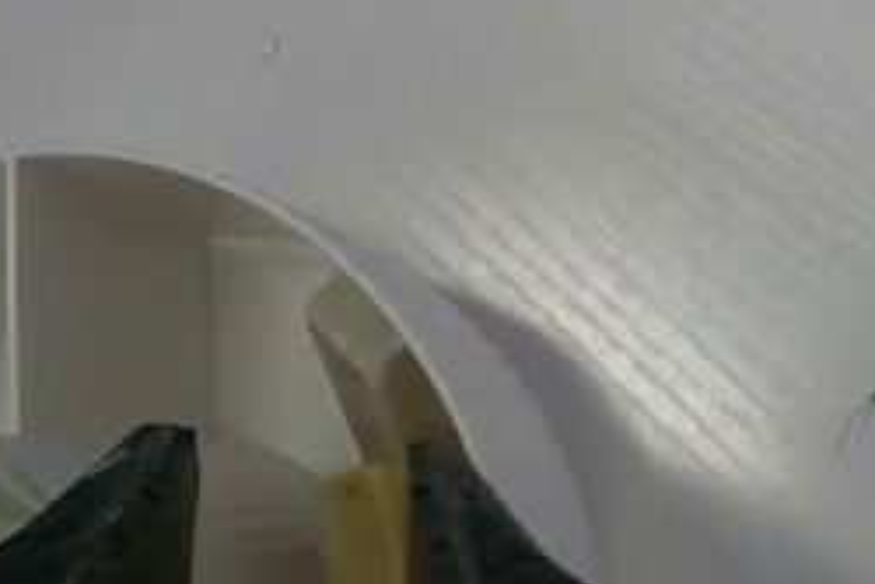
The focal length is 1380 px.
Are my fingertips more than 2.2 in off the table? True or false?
True.
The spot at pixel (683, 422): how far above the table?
It's 0.0 in up.
